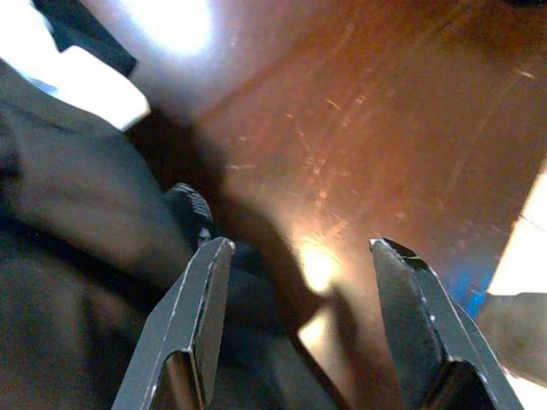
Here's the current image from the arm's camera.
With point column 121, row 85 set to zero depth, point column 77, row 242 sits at -6 centimeters.
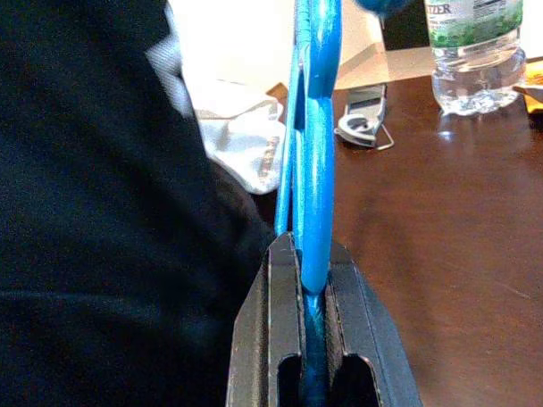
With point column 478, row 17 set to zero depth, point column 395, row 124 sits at 10 centimeters.
